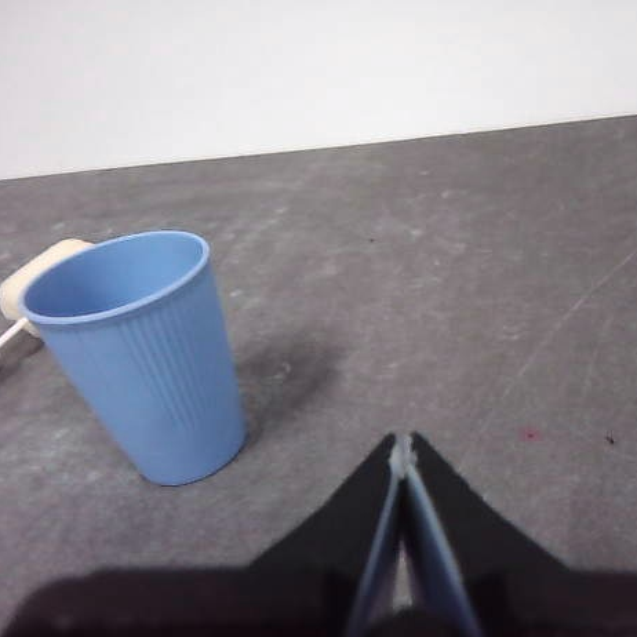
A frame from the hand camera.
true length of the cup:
124 millimeters
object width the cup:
70 millimeters
